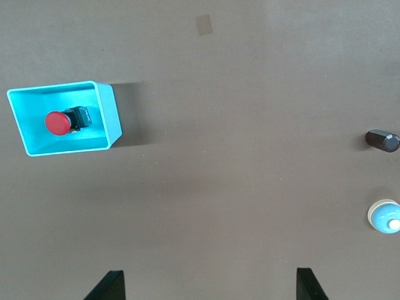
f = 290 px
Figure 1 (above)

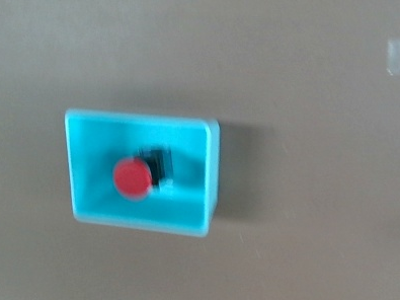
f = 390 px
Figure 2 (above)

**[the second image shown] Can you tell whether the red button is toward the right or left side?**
left

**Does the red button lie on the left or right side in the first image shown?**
left

